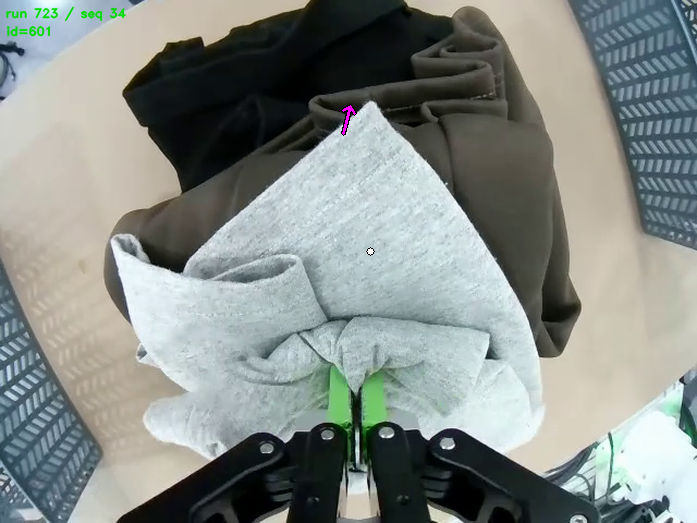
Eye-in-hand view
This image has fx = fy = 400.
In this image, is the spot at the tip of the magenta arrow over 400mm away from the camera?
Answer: no
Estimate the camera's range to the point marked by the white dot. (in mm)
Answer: around 117mm
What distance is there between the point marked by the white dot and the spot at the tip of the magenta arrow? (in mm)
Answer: around 89mm
